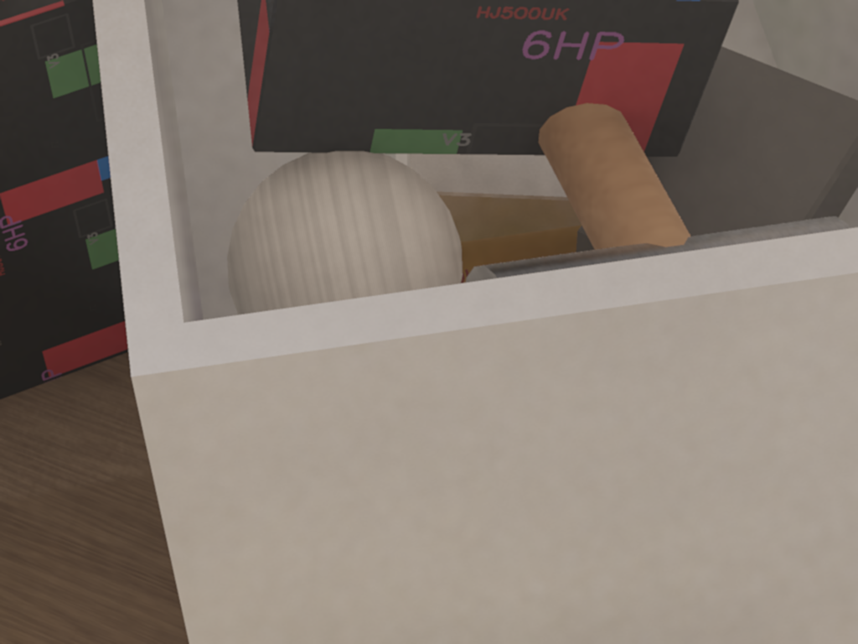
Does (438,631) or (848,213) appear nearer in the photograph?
(438,631)

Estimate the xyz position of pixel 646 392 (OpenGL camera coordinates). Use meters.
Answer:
(0.053, -0.017, -0.510)

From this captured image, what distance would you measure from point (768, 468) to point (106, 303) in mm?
267

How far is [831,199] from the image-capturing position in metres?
0.626

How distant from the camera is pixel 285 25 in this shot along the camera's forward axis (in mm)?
546

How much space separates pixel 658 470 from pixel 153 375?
140mm

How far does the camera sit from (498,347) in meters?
0.485

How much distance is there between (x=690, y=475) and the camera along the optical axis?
0.544m

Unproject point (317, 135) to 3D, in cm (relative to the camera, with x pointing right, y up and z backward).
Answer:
(-3.1, 5.2, -58.3)

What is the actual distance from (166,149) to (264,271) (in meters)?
0.045

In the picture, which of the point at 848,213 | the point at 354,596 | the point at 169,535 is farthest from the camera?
the point at 848,213

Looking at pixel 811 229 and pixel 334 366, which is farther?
pixel 811 229

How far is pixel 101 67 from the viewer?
528 millimetres

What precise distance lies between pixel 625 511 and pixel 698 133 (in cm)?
13.4

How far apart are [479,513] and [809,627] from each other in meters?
0.135

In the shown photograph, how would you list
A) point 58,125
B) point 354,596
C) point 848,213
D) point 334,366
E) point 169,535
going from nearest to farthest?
point 334,366
point 169,535
point 354,596
point 58,125
point 848,213

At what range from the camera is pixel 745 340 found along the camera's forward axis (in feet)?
1.639

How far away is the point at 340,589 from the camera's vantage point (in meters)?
0.560

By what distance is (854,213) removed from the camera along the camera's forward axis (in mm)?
751

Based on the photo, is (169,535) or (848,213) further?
(848,213)

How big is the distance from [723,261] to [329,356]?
94 millimetres

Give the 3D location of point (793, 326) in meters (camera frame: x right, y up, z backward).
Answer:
(0.086, -0.001, -0.498)

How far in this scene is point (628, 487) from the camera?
1.783 feet
